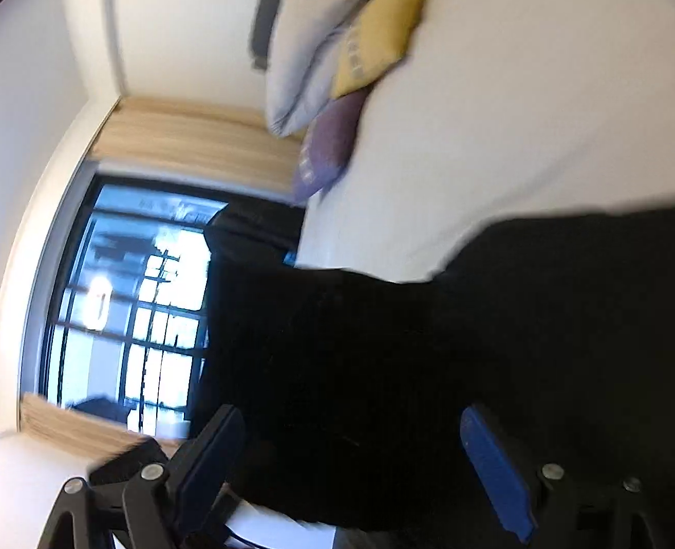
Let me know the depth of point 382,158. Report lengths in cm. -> 61.0 cm.
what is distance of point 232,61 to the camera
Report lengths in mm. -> 1938 mm.
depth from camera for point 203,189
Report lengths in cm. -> 236.3 cm.
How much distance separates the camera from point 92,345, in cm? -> 221.9 cm.
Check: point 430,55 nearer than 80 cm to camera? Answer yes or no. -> Yes.
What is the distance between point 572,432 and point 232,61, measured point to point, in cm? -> 269.0 cm.
